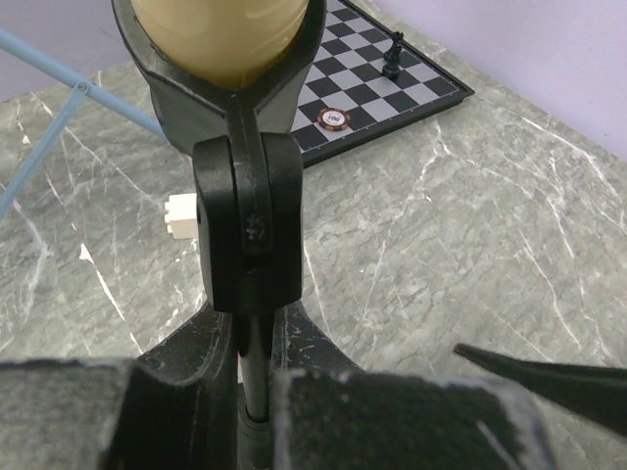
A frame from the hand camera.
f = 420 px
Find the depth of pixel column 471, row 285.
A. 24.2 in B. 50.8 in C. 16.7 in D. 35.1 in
C
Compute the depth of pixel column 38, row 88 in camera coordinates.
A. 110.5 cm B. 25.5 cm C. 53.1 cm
C
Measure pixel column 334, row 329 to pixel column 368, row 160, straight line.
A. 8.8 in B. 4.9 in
A
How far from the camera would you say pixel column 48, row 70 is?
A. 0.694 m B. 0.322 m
B
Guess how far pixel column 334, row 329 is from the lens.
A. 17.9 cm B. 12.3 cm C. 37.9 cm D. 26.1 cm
C
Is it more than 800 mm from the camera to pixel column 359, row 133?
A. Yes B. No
B
